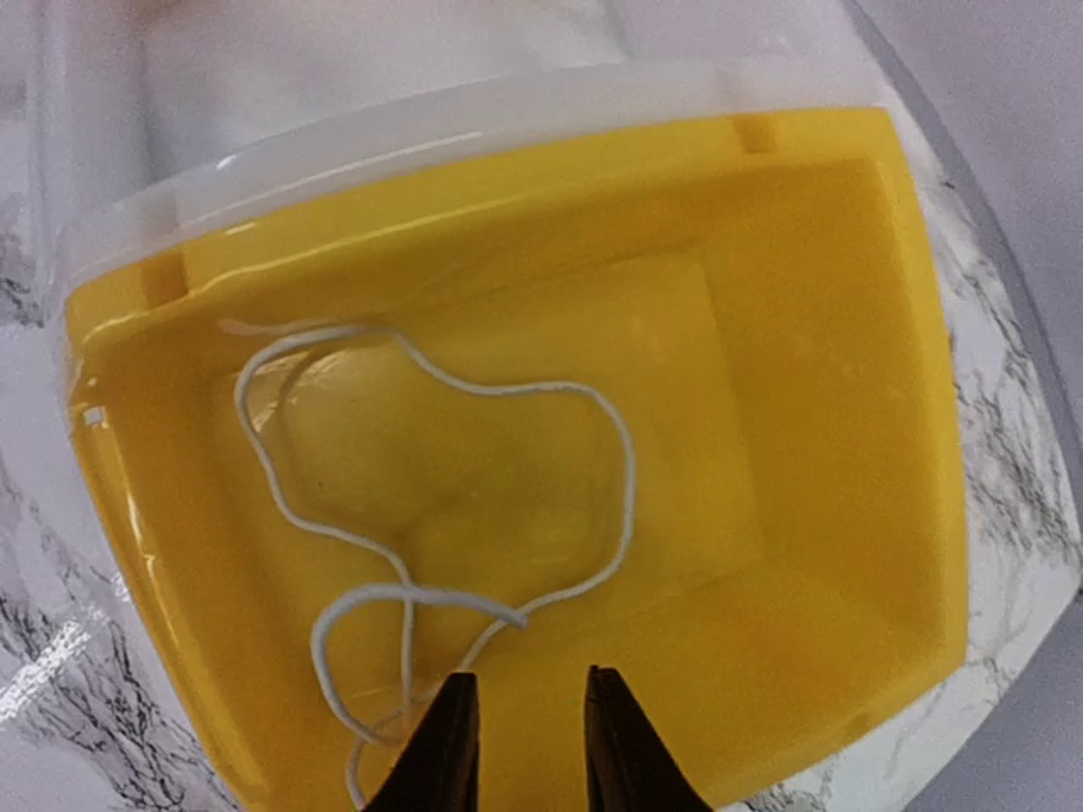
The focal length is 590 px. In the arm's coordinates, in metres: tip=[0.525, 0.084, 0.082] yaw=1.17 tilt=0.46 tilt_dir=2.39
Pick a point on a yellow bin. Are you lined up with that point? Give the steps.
Yellow bin: at (720, 271)
Spot straight below the gripper: (492, 587)
Error right in the picture ≈ 0.061 m
Error up in the picture ≈ 0.086 m
Picture right, in the arm's axes = (cos(yaw), sin(yaw)) = (cos(1.17), sin(1.17)) = (0.390, 0.921)
Picture up, in the arm's axes = (-sin(yaw), cos(yaw)) = (-0.921, 0.390)
Move = error right * picture right + error up * picture up = 0.061 * (0.390, 0.921) + 0.086 * (-0.921, 0.390) = (-0.055, 0.090) m
Goal = tip + move = (0.525, 0.084) + (-0.055, 0.090) = (0.470, 0.174) m
Length of the move = sqrt((-0.055)^2 + 0.090^2) = 0.105 m
Lined up (within 0.02 m)? 0.105 >= 0.02, so no
